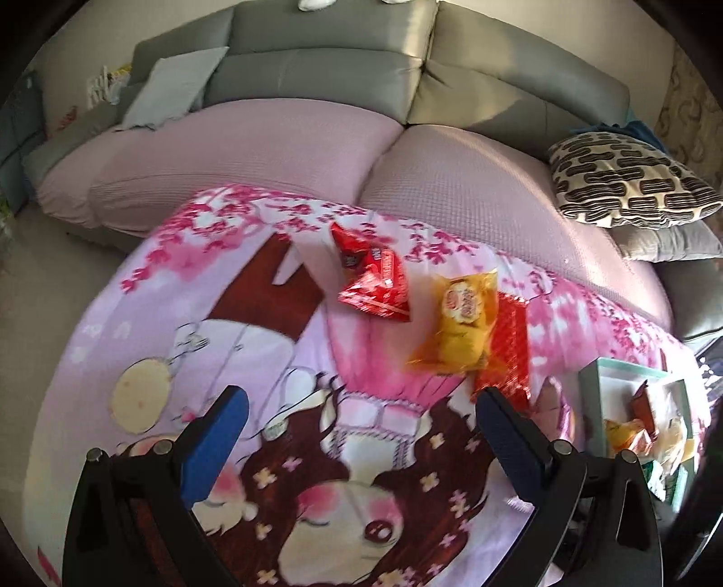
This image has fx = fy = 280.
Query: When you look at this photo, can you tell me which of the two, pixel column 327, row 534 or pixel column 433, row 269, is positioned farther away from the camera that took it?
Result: pixel column 433, row 269
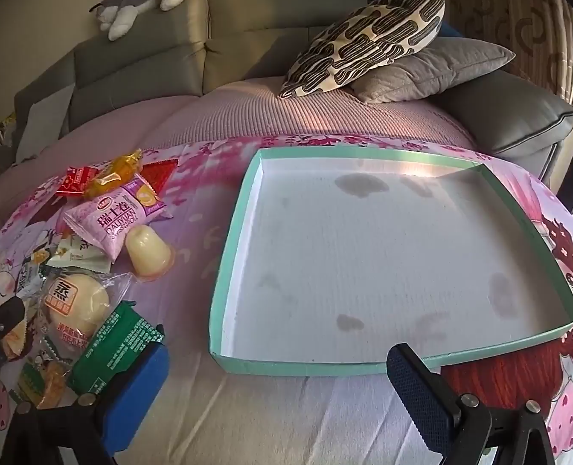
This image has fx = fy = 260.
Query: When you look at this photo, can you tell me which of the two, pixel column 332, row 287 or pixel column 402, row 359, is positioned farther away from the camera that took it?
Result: pixel column 332, row 287
